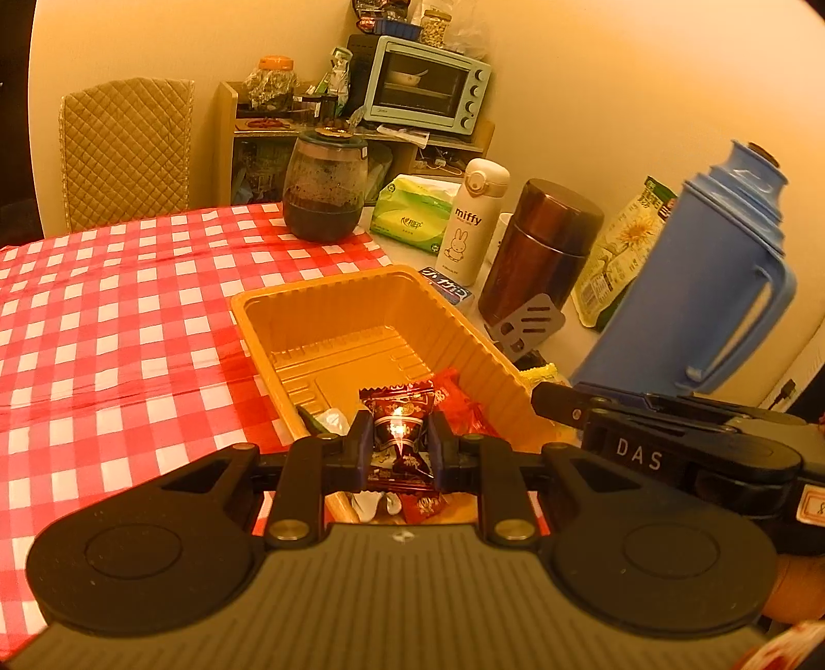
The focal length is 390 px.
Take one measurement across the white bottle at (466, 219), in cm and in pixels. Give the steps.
Real span ≈ 6.3 cm
Endpoints: (451, 215), (494, 228)
Span in pixels = √((494 − 451)² + (228 − 215)²) = 45 px
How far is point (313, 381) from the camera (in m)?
0.37
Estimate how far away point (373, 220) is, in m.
0.63
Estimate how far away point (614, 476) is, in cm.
7.5
